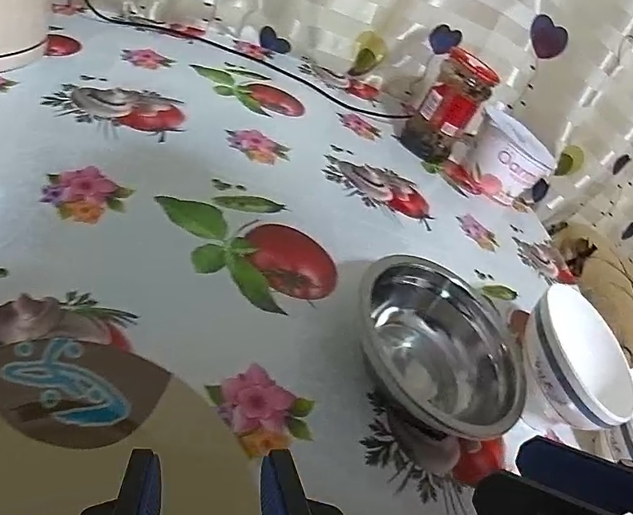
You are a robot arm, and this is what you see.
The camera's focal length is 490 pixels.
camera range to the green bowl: not in the image
steel bowl position in the image: (442, 348)
camera-to-spot at pixel (353, 396) distance: 272 millimetres
the spot at pixel (481, 415) vs the spot at pixel (303, 14) closest: the spot at pixel (481, 415)
tomato-print tablecloth position in the image: (64, 139)
pixel of the white tub: (518, 156)
red-lidded jar visible: YES
